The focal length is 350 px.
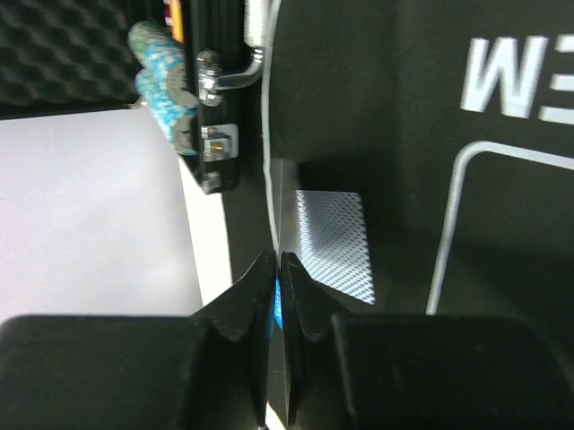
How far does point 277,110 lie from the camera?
22.9cm

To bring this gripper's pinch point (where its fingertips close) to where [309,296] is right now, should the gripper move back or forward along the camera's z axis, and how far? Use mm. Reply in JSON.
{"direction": "back", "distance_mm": 55}

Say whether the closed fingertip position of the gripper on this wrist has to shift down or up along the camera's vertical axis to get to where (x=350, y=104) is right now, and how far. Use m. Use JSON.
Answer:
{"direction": "up", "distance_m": 0.071}

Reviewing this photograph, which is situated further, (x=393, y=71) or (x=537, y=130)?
(x=393, y=71)

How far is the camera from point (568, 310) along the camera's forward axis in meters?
0.106

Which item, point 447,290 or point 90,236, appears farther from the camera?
point 90,236

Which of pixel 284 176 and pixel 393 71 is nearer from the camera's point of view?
pixel 393 71

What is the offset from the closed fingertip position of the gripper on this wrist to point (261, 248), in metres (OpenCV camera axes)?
(-0.018, 0.012, 0.164)

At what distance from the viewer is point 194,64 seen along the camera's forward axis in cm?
22.0

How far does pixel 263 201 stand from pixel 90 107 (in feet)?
0.865

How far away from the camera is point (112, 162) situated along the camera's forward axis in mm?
508

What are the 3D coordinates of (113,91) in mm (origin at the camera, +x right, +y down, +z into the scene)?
(-198, -141, 404)

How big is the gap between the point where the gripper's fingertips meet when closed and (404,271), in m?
0.061

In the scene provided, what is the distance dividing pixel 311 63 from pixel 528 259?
0.444 ft

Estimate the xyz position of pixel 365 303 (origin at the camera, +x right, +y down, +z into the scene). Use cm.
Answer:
(4.5, 5.0, 19.6)

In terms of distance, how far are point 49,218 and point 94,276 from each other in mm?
115

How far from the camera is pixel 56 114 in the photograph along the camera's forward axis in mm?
394

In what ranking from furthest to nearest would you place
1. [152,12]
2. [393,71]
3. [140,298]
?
[140,298], [152,12], [393,71]

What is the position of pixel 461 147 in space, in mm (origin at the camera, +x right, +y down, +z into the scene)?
(62, -23, 123)

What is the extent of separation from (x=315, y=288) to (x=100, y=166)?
0.494 meters

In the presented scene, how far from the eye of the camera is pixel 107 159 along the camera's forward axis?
50.4cm

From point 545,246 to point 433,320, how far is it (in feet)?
0.320

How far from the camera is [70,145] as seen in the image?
18.70 inches

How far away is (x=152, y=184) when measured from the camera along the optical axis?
21.55 inches

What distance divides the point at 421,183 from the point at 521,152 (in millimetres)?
41

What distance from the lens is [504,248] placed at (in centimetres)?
11.9

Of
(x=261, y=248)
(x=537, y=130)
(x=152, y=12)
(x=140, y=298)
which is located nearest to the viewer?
(x=537, y=130)
